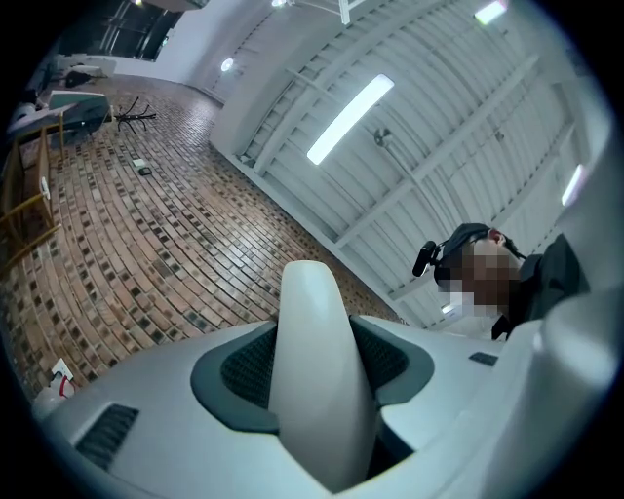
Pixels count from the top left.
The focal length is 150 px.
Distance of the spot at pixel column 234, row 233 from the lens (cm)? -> around 103.2 cm
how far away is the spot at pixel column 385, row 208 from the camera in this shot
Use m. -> around 1.737 m
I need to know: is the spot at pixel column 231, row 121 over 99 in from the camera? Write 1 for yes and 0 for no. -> 0
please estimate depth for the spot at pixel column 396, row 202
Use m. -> around 1.772 m
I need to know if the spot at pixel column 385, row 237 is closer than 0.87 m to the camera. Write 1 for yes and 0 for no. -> 0
